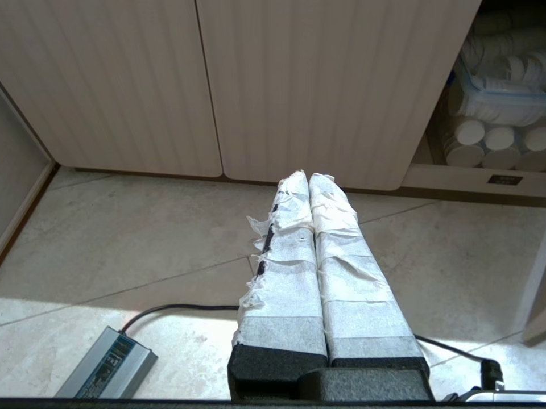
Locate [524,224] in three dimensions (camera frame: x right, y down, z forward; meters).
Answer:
(0.623, 0.049, 0.907)

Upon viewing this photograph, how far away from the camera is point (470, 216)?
92.0 centimetres

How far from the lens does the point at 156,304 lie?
0.78 m

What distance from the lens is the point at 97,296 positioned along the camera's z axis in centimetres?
78.6

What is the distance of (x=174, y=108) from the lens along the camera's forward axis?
757 mm

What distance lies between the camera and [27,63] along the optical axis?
2.298ft

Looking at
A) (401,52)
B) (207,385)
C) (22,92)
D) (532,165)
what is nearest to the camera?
(401,52)

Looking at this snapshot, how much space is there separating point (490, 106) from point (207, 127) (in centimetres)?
58.0

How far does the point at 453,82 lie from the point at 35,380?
1.03 m

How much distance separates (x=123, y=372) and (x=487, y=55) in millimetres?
995

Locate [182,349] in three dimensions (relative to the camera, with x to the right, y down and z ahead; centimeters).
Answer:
(-17.7, 28.4, 72.3)

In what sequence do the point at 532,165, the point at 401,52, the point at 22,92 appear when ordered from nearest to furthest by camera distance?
the point at 401,52 → the point at 22,92 → the point at 532,165

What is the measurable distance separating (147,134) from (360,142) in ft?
1.53

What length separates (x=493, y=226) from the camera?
90.0cm

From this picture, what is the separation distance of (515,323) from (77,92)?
1009 mm

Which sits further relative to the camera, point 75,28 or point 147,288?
point 147,288

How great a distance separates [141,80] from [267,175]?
350mm

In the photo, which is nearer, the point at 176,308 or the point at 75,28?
the point at 75,28

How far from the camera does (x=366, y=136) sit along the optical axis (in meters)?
0.77

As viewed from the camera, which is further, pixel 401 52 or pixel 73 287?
pixel 73 287

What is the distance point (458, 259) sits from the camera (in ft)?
2.78

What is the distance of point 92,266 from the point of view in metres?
0.83

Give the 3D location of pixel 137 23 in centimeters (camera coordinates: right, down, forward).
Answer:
(-22.3, -29.8, 61.6)
